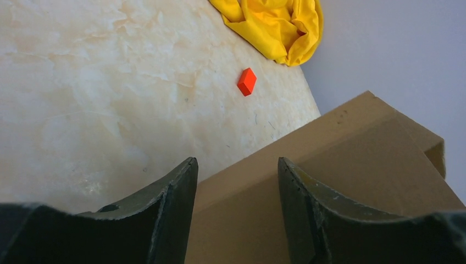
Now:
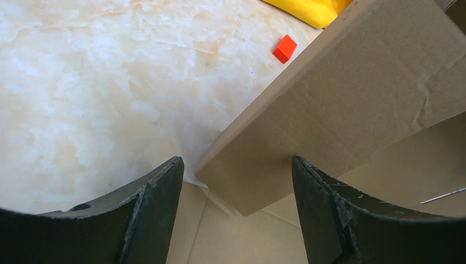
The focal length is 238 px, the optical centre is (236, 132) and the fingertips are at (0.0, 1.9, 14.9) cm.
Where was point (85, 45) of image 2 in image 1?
[70, 80]
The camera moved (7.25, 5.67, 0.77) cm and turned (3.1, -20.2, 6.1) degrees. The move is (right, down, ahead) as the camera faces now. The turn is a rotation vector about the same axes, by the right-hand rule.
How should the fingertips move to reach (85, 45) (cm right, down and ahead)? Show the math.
Same point in image 1: (70, 80)
Lens distortion: small
Without the rotation = (70, 80) rotated by (-3.1, 20.2, -6.1) degrees = (171, 111)
Shift in x = 171 - 85 = 86 px
Pixels from centre = 171 - 236 = -65 px
Depth = (focal length * move right - pixels from centre * move ahead) / shift = (238 * 7.25 - (-65) * 0.77) / 86 = (1725.5 - (-50.05)) / 86 = 1775.55 / 86 = 20.6 cm
Right of the camera ≈ -13.2 cm
Down from the camera ≈ -7.6 cm
From the fingertips = (right, down, depth) - fingertips = (-13.2, -7.6, 20.6) - (0.0, 1.9, 14.9) = (-13.2, -9.5, 5.7) cm
Would the fingertips close on that exact spot? no
